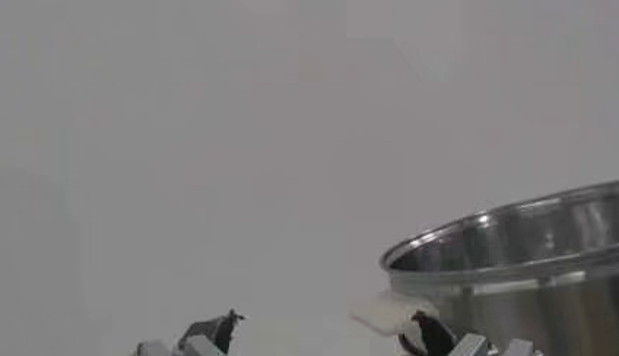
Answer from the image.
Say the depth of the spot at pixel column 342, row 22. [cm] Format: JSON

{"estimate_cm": 68.1}

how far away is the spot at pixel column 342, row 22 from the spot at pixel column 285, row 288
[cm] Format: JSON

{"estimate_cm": 38.2}

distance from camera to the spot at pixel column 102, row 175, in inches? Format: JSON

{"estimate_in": 25.5}

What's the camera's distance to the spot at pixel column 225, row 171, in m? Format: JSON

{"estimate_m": 0.671}

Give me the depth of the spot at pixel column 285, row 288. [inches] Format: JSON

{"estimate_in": 27.1}

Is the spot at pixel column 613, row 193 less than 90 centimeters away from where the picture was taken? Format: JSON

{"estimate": true}

